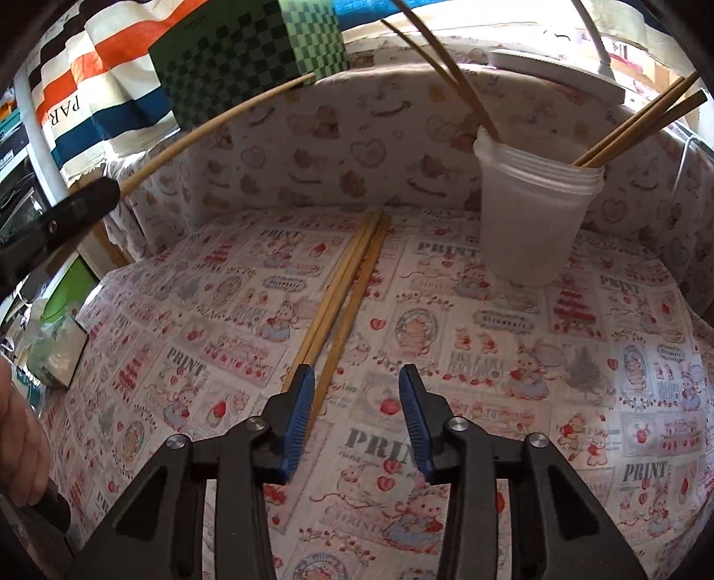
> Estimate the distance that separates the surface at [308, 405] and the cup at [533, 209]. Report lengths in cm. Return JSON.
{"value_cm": 16.3}
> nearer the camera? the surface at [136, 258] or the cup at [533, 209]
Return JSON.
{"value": "cup at [533, 209]"}
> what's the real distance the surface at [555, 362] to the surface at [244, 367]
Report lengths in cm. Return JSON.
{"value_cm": 21.2}
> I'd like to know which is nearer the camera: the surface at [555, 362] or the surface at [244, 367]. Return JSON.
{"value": "surface at [555, 362]"}
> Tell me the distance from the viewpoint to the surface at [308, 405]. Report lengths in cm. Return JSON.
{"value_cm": 10.2}
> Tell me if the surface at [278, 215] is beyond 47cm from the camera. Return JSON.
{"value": false}
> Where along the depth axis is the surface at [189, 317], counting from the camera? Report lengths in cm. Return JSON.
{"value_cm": 22.5}
